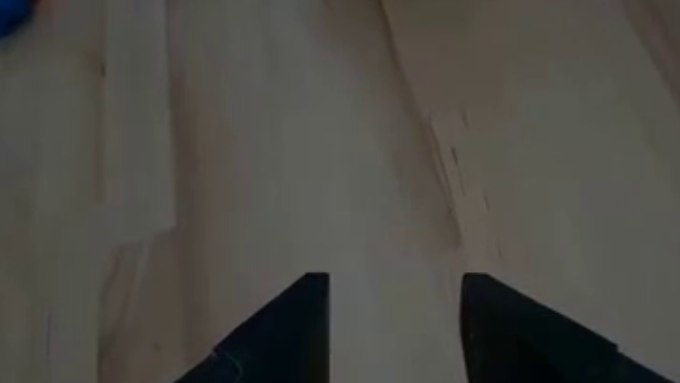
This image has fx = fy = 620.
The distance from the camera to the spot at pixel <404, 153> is 30.8 cm.
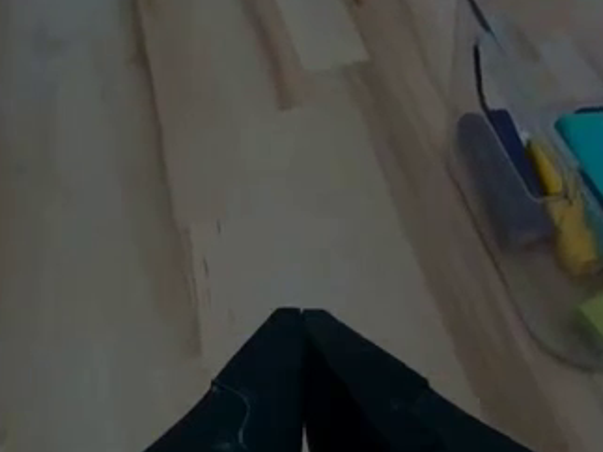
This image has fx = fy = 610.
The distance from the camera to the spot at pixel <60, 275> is 30.2 cm.
